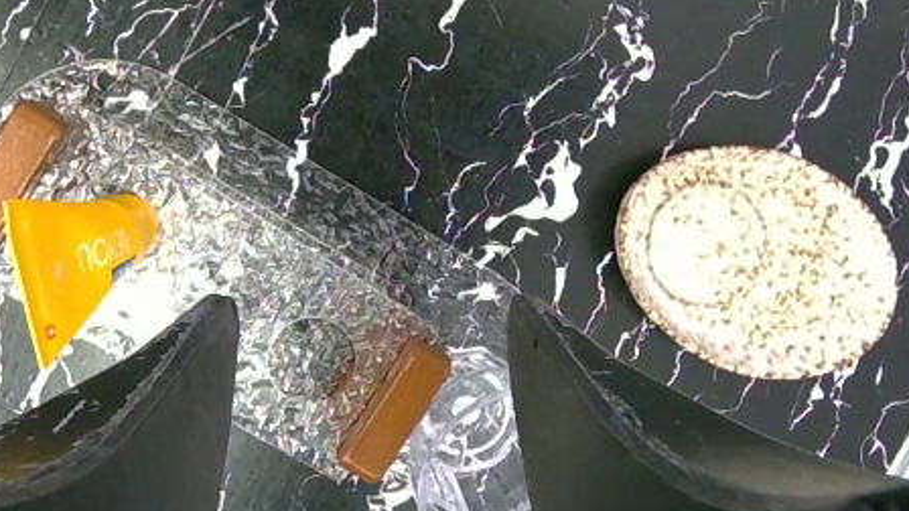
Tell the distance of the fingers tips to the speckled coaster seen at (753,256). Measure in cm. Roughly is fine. 33
